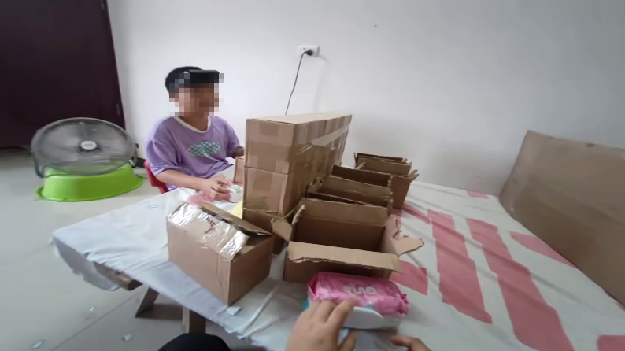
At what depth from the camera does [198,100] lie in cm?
102.0

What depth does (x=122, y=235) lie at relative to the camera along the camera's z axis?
0.66m

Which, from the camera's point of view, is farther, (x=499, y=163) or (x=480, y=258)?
(x=499, y=163)

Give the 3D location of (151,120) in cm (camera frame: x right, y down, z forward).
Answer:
(-139.0, -62.3, 201.3)

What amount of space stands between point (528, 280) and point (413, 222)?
1.057ft

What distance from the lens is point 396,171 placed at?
100.7 cm

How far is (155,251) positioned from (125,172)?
169.6 centimetres

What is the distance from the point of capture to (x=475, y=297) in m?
0.59

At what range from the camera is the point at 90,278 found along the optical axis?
0.72m

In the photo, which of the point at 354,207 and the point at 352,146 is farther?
the point at 352,146

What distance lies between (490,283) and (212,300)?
0.63m

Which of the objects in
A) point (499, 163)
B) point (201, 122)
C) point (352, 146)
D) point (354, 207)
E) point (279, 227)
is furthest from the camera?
point (499, 163)

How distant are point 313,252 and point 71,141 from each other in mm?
2041

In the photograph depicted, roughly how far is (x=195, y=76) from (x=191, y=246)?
92.7 centimetres

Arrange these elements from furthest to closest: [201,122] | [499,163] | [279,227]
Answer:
1. [499,163]
2. [201,122]
3. [279,227]

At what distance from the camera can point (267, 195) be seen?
1.841ft

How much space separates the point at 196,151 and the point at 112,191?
4.276 ft

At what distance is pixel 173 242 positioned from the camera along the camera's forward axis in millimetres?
547

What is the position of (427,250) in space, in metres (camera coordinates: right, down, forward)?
(0.324, 0.277, 0.741)

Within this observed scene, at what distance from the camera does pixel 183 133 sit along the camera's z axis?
1059 millimetres

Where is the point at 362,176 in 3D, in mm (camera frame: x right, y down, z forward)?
(178, 2, 908)

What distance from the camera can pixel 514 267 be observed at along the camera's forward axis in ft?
2.36
